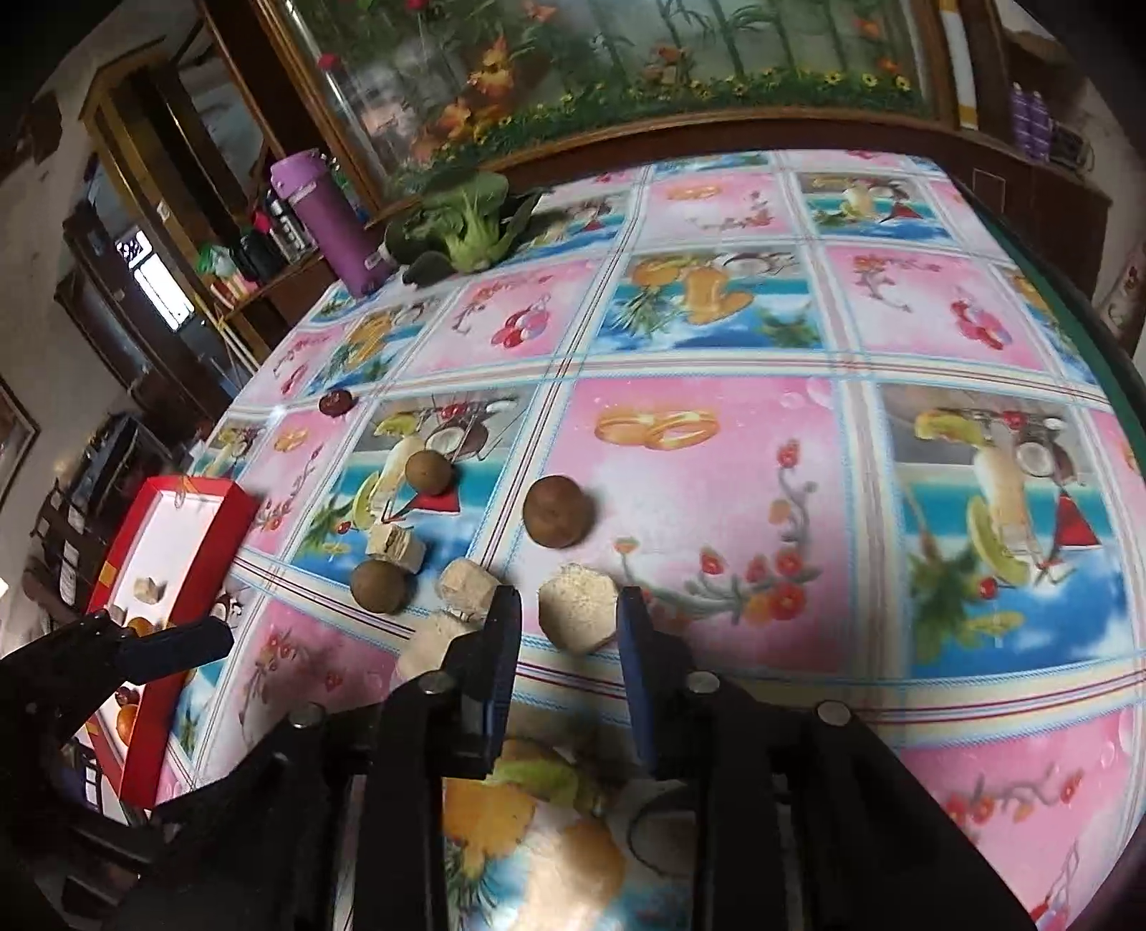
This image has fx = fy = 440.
Does the dark fruit at (555, 512) measure narrower than 0.4 inches?

No

i want the dark fruit at (555, 512) where the beige cut chunk at (579, 599) is. how far left/right, up/down and forward/back in camera terms? Report lengths in inches. Positive means right and down and forward.

[0.3, 1.0, -0.6]

